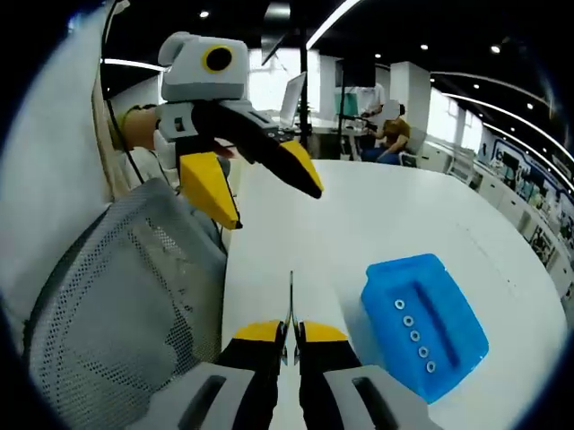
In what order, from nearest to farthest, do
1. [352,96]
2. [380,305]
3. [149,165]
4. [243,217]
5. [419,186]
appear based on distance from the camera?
[380,305] < [243,217] < [419,186] < [149,165] < [352,96]

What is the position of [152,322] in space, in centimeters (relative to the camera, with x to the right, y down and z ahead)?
(-15.1, 10.3, 15.0)

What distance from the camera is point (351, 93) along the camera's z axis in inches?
54.58

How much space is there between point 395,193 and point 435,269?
0.338 metres

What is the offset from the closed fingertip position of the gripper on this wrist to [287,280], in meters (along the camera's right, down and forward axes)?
(-0.007, 0.007, 0.117)

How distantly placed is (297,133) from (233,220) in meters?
0.720

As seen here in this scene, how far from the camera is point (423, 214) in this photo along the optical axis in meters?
0.395

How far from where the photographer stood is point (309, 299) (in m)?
0.220

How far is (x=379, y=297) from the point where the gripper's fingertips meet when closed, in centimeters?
10.0

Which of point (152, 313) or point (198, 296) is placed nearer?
point (152, 313)

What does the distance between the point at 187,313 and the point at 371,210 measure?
0.400 metres

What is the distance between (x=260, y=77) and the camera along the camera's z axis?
9.823 feet

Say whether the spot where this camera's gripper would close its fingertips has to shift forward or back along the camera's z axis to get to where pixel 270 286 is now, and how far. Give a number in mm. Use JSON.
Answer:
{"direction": "forward", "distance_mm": 110}

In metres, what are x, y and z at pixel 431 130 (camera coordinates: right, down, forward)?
(3.771, -2.621, 3.422)

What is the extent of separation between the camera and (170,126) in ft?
0.312

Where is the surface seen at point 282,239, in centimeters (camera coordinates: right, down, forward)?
(-1.1, 1.7, 31.0)

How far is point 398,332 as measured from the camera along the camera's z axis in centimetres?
13.3

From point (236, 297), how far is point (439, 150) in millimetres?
3405

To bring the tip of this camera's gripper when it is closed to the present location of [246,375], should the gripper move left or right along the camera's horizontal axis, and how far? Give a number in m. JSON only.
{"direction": "left", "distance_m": 0.018}

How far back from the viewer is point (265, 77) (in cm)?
300.0

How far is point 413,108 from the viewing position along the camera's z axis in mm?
2568

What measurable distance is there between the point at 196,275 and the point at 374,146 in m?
2.397

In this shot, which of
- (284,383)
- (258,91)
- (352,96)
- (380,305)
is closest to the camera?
(284,383)

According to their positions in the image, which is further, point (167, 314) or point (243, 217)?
point (243, 217)

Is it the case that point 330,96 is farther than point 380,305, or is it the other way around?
point 330,96

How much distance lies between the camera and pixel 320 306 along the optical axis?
21.2 cm

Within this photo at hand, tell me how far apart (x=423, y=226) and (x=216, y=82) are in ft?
1.491
